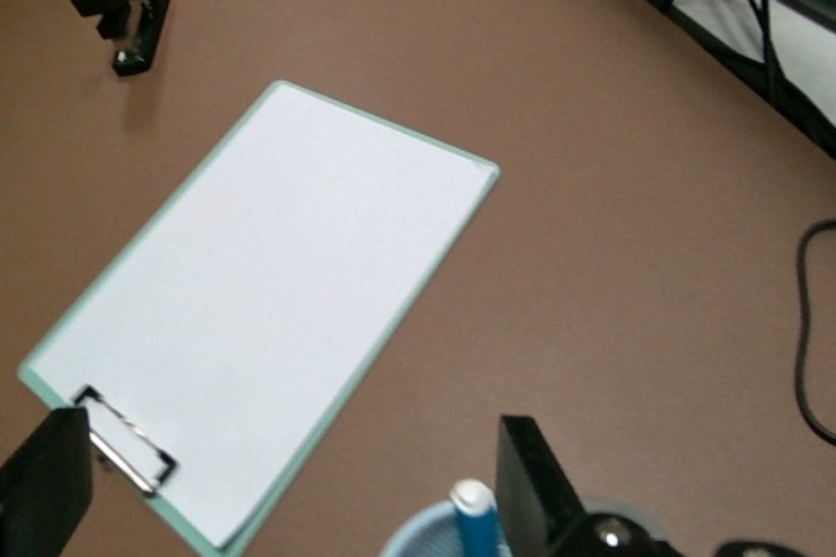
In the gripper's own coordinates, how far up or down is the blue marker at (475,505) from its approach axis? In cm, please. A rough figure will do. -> down: 8
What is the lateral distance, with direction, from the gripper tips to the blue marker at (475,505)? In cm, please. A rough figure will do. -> right: 6
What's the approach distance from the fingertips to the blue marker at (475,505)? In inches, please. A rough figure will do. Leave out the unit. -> 3
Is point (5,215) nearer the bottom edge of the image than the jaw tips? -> no
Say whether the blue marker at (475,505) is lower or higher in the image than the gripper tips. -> lower
